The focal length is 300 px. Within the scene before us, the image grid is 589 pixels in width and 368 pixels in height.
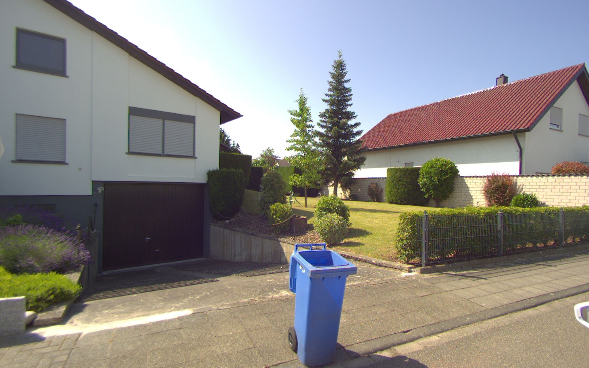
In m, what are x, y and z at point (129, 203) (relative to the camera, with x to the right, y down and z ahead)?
(-6.32, 0.63, 11.41)

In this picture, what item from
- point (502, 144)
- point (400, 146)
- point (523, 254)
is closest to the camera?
point (523, 254)

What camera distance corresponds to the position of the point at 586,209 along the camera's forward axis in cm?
877

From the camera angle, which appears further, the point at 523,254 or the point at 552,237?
the point at 552,237

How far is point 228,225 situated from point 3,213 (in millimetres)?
6023

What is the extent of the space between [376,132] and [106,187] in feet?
70.7

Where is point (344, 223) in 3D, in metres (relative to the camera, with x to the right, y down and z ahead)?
(1.38, 1.03, 8.65)

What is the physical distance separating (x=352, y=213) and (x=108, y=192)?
29.6ft

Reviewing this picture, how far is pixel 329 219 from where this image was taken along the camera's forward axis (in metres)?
7.46

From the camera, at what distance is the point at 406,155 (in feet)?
72.5

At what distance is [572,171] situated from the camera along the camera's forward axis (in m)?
11.3

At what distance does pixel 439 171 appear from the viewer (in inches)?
605

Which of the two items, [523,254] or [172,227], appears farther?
[172,227]

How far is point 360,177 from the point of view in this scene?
71.9 ft

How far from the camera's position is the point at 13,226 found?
5.36m

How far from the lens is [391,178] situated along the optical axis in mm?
17448

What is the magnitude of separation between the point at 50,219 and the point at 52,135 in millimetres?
4311

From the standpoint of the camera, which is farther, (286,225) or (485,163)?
(485,163)

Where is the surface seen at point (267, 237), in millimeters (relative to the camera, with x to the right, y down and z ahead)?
(-873, 1468, 8990)

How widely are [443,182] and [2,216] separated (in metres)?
16.4

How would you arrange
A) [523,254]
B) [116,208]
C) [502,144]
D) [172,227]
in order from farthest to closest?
[502,144]
[172,227]
[116,208]
[523,254]

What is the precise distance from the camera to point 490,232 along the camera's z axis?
265 inches

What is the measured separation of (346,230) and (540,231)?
4.86 m
